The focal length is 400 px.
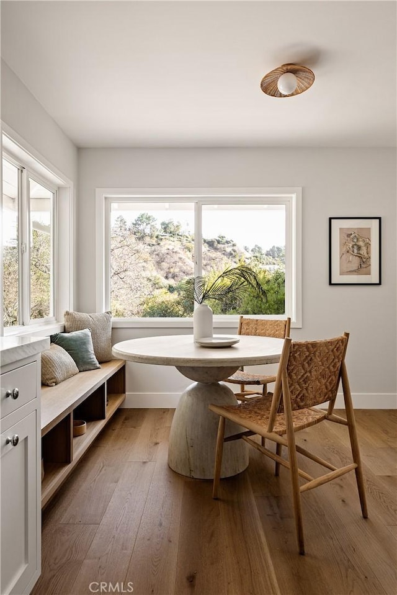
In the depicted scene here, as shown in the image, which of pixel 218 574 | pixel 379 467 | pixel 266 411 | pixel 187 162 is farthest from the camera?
pixel 187 162

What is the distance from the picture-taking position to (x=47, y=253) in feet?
11.2

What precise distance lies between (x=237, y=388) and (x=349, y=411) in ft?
6.64

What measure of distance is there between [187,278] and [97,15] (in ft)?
7.72

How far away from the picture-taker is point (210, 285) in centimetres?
393

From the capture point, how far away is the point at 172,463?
7.97 ft

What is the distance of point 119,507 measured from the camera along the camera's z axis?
6.57 ft

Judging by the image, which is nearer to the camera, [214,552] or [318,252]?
[214,552]

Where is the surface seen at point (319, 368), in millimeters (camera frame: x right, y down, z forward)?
(531, 311, 1758)

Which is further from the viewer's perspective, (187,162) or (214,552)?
(187,162)

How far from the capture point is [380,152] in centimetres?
381

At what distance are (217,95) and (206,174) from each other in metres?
1.05

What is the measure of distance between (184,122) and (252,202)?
108cm

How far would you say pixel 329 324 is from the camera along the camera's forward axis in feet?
12.6

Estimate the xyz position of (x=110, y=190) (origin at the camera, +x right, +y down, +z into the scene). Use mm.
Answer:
(-846, -1021, 3824)

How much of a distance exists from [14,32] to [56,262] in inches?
73.3

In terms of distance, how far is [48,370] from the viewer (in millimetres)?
2703

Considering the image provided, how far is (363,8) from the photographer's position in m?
1.94

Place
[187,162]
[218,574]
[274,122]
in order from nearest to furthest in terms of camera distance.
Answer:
1. [218,574]
2. [274,122]
3. [187,162]

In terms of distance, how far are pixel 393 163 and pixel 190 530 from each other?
3619mm

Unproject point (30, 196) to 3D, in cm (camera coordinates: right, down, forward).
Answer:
(-130, -78, 310)

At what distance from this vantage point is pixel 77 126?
331cm
